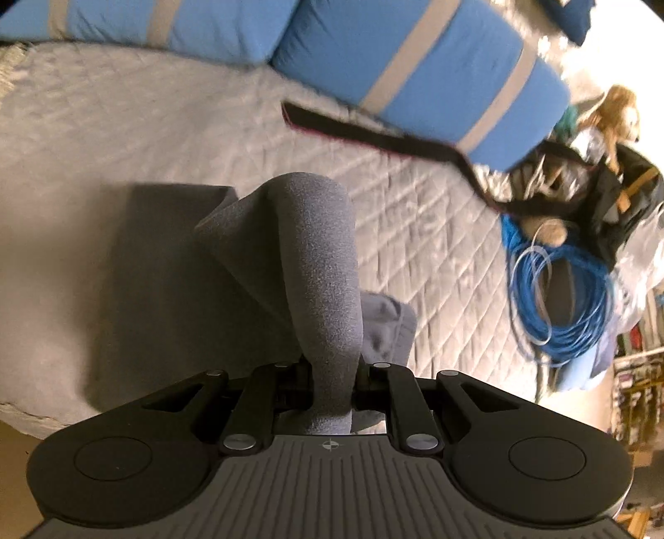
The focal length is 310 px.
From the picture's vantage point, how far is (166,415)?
0.212 feet

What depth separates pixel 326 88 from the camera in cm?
47.8

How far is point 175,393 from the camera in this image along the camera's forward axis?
77mm

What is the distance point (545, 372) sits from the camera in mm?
619

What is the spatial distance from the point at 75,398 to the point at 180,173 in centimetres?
28.0

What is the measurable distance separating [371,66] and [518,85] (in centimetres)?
31.8

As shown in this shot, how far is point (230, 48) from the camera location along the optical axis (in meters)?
0.376

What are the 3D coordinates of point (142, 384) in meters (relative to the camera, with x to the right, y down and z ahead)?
(-0.181, 0.103, 0.248)

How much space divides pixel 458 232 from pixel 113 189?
0.575 metres

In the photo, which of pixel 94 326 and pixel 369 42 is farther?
pixel 369 42

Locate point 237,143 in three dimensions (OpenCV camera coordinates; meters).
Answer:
(-0.124, -0.182, 0.377)

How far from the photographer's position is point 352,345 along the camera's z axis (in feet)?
0.351

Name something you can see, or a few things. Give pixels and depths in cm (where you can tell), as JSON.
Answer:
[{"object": "dark bag", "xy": [614, 199]}, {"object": "garment", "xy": [316, 257], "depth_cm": 11.4}]

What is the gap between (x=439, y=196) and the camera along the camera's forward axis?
0.556 metres

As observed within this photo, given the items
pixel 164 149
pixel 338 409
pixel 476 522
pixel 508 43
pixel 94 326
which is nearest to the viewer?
pixel 476 522

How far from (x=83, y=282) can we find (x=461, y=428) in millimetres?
336

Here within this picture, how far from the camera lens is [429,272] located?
0.490 metres
